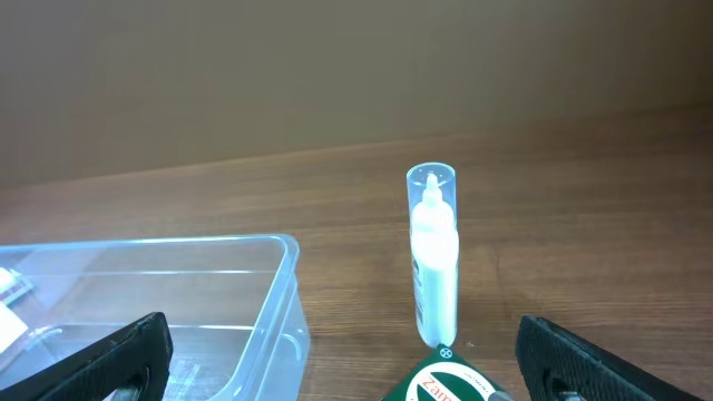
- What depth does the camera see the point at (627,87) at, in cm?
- Estimated at 52.7 centimetres.
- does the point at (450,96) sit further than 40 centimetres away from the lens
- Yes
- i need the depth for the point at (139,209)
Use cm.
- 55.0 centimetres or so.
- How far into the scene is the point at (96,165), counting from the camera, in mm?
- Its depth is about 678 millimetres.
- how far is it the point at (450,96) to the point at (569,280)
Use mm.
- About 340 millimetres.
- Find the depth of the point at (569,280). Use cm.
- About 30.6 centimetres from the camera.
